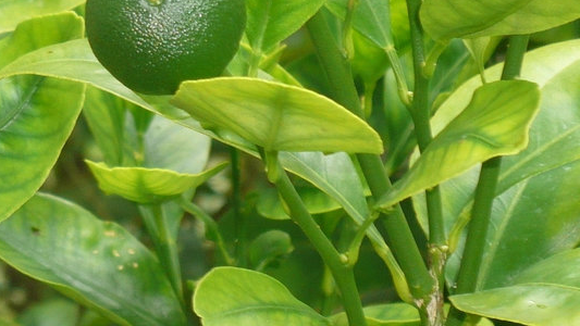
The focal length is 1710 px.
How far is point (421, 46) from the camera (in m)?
0.493
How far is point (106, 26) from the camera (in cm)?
43.0
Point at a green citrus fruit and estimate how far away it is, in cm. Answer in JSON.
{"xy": [164, 13], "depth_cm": 42.5}
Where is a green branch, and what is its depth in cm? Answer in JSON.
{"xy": [371, 162], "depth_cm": 48.3}
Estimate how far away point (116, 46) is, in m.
0.428
